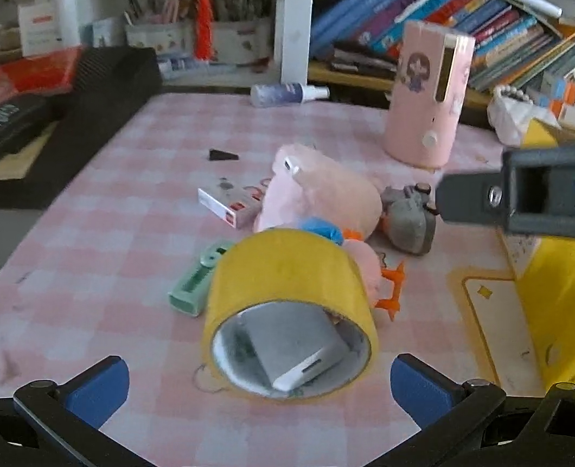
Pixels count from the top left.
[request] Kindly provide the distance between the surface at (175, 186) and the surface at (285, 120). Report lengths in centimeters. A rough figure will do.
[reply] 21 centimeters
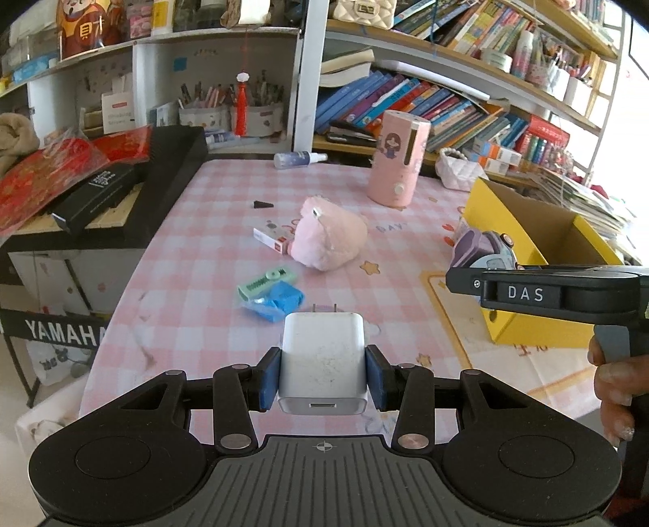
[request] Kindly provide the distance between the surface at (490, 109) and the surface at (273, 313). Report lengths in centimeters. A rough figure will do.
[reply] 81 centimeters
